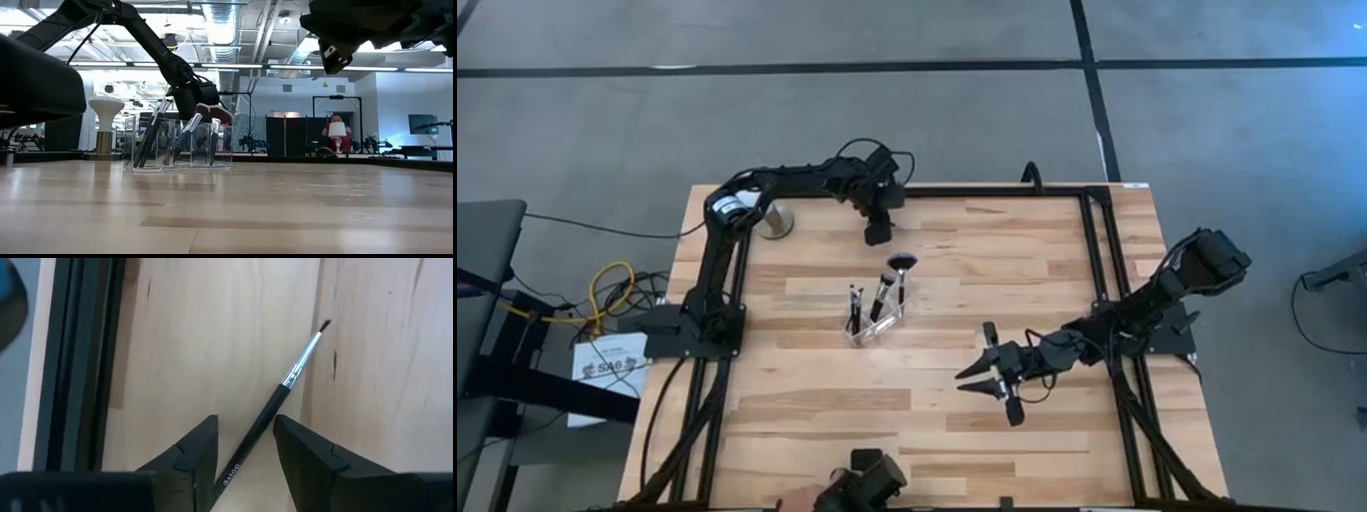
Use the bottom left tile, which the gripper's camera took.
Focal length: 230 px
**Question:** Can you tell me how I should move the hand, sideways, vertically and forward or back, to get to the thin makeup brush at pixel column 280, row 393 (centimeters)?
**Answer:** 1.2 cm to the right, 1.9 cm up and 0.5 cm back from the fingertips.

